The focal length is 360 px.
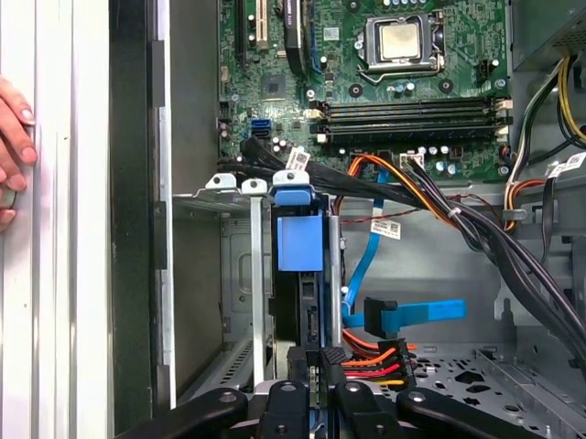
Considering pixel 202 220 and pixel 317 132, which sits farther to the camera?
pixel 317 132

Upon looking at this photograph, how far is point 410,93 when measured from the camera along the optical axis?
30.9 centimetres

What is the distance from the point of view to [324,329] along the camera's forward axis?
0.601 ft

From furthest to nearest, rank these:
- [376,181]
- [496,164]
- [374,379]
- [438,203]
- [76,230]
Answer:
[76,230] → [496,164] → [376,181] → [438,203] → [374,379]

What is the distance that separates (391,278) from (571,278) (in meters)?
0.145

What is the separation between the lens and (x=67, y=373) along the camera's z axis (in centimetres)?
35.8

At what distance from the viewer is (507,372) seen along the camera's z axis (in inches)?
10.76

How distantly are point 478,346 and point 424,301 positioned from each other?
60 mm

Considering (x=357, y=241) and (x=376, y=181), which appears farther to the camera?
(x=357, y=241)

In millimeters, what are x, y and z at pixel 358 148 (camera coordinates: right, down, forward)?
(57, -64, 307)

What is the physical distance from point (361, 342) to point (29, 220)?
35.1 centimetres

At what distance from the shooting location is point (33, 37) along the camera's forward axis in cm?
37.1

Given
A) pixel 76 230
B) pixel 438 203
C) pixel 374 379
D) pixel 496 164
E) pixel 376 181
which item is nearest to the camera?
pixel 374 379

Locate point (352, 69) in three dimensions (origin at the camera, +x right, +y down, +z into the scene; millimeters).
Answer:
(54, -136, 315)

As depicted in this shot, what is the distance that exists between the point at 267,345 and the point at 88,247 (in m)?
0.265

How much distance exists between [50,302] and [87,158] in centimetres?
15.0

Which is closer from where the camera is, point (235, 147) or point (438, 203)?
point (438, 203)

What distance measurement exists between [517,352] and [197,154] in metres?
0.305

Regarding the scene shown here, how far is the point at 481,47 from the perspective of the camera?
11.98 inches

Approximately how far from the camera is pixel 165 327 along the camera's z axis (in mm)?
170

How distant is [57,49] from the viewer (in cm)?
36.9

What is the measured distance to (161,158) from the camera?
0.172 metres

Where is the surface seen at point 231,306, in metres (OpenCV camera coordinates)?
(-0.055, 0.075, 0.332)
